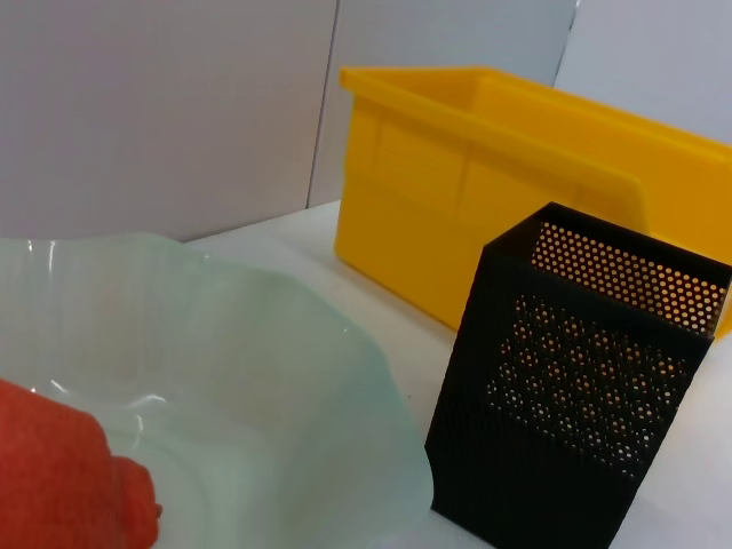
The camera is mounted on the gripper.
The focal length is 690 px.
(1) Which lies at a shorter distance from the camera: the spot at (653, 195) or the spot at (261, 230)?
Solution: spot at (653, 195)
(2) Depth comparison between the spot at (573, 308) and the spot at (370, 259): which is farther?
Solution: spot at (370, 259)
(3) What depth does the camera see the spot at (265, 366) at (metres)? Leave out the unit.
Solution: 0.285
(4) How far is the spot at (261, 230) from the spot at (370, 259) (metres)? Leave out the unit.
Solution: 0.091
